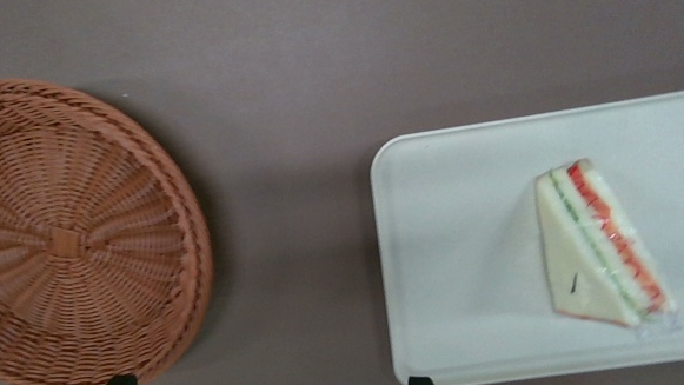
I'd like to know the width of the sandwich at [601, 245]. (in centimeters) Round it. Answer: about 8 cm
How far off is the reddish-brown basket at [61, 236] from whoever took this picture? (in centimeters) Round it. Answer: about 43 cm
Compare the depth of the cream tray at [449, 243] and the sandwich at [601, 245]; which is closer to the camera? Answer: the sandwich
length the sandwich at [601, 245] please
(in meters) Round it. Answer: about 0.14 m
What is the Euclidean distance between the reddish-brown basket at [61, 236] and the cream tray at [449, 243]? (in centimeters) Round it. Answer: about 37 cm
